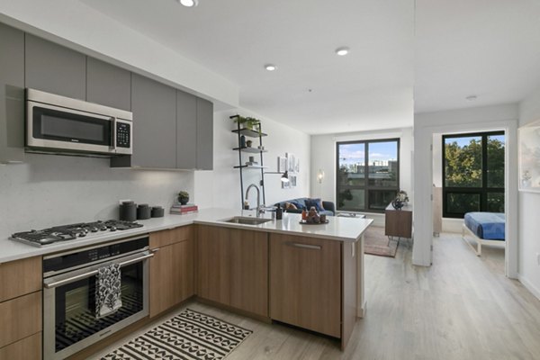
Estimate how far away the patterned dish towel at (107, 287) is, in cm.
192.3
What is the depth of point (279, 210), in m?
2.742
